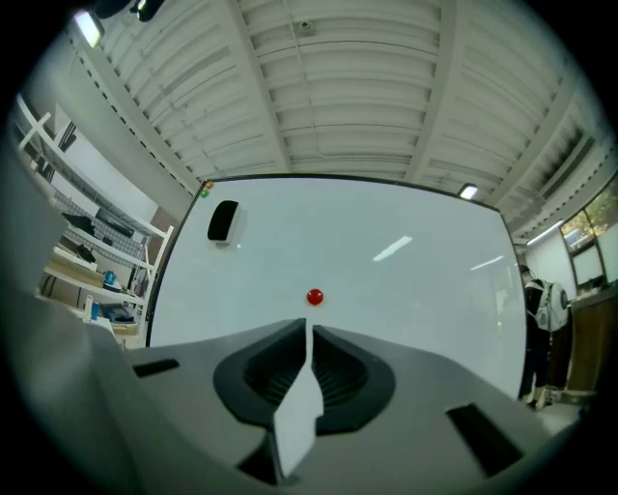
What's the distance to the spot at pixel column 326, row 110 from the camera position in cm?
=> That's 106.6 cm.
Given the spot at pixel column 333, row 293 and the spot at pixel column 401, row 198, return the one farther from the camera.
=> My answer is the spot at pixel column 401, row 198.
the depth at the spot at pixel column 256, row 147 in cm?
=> It's 146.7 cm away.
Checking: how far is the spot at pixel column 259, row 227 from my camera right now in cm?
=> Close to 33.5 cm.
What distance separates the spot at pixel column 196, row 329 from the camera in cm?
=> About 23.9 cm from the camera.
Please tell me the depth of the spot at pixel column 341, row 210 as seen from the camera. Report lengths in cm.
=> Looks like 34.2 cm.
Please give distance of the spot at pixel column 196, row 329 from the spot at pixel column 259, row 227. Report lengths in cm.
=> Approximately 26.8 cm.
